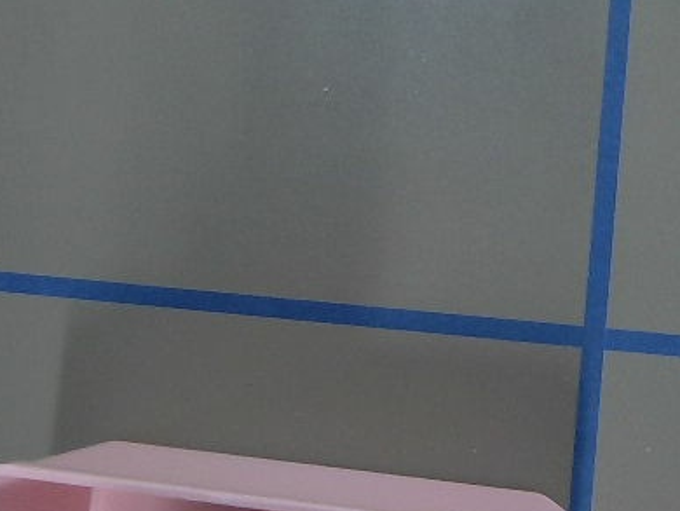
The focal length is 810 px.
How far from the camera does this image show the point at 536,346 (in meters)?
0.39

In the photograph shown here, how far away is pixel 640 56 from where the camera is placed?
38.9 centimetres

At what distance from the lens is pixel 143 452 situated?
1.220 feet

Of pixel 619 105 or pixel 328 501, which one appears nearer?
pixel 328 501

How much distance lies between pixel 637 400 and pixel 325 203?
176mm

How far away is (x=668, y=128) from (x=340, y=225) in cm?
16.3

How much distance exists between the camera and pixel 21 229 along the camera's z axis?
0.41 m

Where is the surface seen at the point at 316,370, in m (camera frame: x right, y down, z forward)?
(-0.012, 0.057, 0.397)

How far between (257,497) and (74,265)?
0.18 metres

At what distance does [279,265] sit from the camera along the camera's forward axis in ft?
1.31

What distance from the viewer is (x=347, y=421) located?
395 millimetres

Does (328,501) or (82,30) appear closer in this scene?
(328,501)

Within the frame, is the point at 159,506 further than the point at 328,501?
Yes

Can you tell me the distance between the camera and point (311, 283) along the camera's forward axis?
15.69 inches

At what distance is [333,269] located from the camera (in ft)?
1.31

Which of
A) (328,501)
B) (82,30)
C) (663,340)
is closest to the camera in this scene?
(328,501)

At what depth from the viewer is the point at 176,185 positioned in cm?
40.6

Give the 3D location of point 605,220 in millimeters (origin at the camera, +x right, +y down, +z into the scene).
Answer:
(127, -17, 388)

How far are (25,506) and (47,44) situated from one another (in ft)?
0.75

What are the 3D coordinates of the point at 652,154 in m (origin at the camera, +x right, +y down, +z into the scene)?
(0.149, -0.048, 0.387)

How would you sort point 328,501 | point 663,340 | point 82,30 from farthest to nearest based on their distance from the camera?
point 82,30
point 663,340
point 328,501

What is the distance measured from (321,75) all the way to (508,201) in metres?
0.11

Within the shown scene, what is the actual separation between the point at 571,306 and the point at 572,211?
0.148ft
